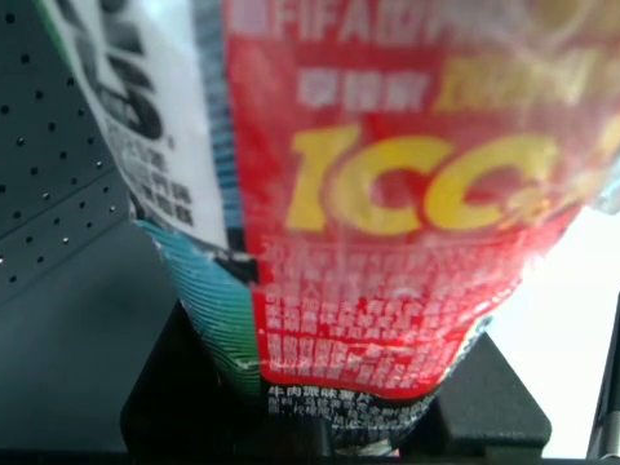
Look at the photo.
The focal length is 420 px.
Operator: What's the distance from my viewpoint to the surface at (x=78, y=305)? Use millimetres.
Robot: 320 millimetres
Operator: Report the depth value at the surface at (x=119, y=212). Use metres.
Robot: 0.376 metres
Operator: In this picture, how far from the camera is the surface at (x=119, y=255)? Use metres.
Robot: 0.359 metres
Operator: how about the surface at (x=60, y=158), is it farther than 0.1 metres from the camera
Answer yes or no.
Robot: Yes
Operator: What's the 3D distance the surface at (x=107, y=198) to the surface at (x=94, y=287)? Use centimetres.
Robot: 7.9 centimetres
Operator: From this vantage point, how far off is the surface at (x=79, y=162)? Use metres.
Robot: 0.317 metres
